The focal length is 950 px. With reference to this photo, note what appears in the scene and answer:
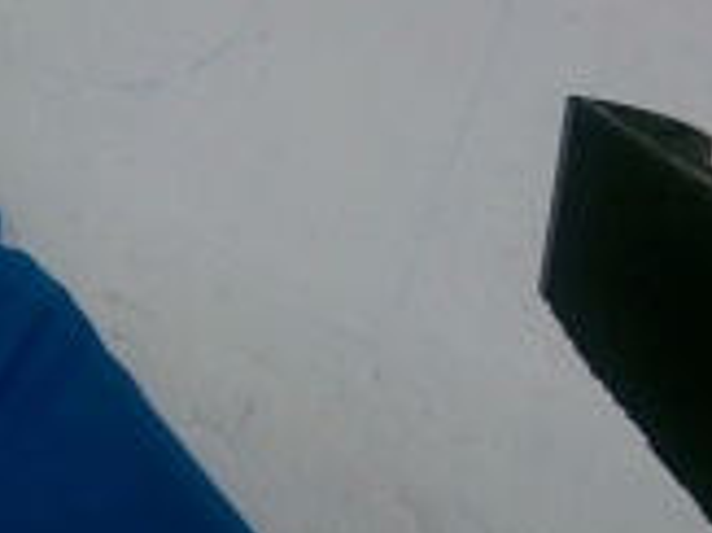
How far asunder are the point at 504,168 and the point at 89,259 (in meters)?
0.110

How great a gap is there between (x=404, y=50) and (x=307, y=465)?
13.0cm

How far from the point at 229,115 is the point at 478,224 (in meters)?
0.073

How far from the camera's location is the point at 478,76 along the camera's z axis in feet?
0.907

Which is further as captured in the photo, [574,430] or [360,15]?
[360,15]

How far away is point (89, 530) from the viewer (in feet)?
0.629

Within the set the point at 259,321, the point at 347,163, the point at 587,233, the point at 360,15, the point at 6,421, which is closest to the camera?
the point at 587,233

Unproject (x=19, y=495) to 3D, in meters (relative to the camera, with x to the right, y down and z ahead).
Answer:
(-0.070, 0.048, 0.194)

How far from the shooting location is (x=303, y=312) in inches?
9.03

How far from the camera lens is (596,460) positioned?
0.707 ft

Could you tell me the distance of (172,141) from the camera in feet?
0.841

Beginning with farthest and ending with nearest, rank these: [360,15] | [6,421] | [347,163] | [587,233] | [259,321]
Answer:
[360,15]
[347,163]
[259,321]
[6,421]
[587,233]

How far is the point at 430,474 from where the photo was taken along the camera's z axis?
0.210m

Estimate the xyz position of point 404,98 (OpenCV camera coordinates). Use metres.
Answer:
(0.013, -0.047, 0.271)

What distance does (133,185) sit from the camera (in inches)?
9.70

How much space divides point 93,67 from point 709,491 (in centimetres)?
22.2

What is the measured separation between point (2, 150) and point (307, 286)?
0.094 meters

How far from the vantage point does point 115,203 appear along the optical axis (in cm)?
24.3

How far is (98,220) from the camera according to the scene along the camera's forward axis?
0.786 feet

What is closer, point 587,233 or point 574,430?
point 587,233

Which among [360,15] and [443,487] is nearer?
[443,487]

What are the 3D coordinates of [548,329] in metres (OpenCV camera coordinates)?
(0.042, 0.014, 0.232)

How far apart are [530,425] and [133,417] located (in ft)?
0.278
